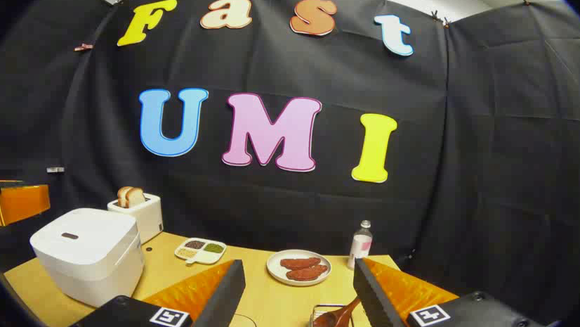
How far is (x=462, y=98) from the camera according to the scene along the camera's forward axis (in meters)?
0.796

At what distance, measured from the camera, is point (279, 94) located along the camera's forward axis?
31.90 inches

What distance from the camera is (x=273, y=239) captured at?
34.20 inches

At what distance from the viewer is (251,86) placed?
79.8cm

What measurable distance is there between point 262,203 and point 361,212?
41.3 cm

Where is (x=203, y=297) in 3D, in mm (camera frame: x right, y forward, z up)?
(-44, 89, -76)

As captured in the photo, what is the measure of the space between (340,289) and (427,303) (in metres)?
0.566

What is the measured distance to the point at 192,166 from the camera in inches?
32.24

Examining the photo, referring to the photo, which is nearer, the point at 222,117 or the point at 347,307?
the point at 347,307

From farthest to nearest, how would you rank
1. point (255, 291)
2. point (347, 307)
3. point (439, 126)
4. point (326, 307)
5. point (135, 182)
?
1. point (439, 126)
2. point (135, 182)
3. point (255, 291)
4. point (326, 307)
5. point (347, 307)

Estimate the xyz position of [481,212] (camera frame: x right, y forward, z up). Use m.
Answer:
(0.738, 0.616, -0.217)

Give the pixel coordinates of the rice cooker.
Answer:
(88, 254)

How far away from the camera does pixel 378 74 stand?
83.7cm

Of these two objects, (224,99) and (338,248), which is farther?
(338,248)

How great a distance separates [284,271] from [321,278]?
0.119m

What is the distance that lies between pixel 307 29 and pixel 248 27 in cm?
25.2

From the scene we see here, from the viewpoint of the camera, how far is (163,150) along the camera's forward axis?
31.05 inches

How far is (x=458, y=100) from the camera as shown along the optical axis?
32.36 inches
